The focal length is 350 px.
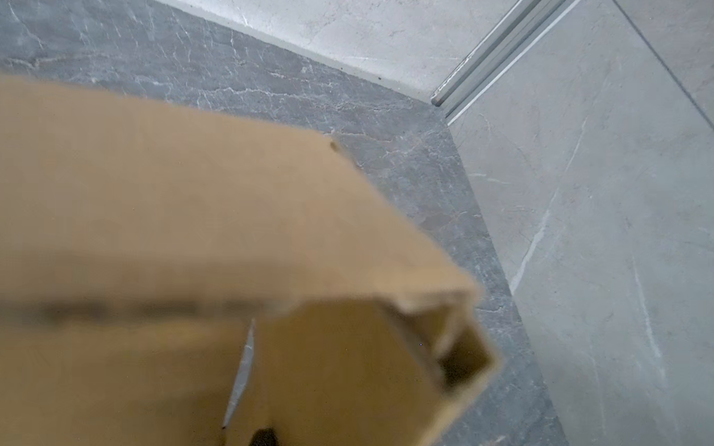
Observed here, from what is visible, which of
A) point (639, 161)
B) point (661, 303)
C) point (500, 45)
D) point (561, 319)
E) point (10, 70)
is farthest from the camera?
point (500, 45)

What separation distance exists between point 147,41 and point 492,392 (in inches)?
15.73

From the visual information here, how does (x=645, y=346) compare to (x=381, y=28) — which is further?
(x=381, y=28)

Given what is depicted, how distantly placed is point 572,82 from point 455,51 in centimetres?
13.6

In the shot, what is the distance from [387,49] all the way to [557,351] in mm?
380

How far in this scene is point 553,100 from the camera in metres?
0.45

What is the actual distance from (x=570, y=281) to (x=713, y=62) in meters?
0.20

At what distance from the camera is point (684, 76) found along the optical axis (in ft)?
1.21

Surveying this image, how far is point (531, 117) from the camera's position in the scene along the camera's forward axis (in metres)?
0.47

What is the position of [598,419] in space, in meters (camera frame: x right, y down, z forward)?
(0.233, 0.183, 0.378)

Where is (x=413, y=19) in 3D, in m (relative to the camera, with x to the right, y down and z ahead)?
(0.060, -0.218, 0.435)

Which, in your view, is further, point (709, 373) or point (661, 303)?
point (661, 303)

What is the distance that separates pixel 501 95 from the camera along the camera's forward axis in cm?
50.2

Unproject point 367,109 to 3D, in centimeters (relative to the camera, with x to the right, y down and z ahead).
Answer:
(0.7, -11.7, 40.8)

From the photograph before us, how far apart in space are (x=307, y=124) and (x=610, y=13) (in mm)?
329

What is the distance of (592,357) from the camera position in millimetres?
392

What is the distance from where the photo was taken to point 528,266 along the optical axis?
451 mm

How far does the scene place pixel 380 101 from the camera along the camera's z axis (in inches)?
16.96

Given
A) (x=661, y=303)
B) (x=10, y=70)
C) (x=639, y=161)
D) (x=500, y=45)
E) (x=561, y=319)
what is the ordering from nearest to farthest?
(x=10, y=70)
(x=661, y=303)
(x=639, y=161)
(x=561, y=319)
(x=500, y=45)

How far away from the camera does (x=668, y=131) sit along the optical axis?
0.37m

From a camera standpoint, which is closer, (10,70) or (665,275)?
(10,70)

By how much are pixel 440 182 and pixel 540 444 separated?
0.25 m

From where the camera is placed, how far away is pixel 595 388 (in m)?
0.39
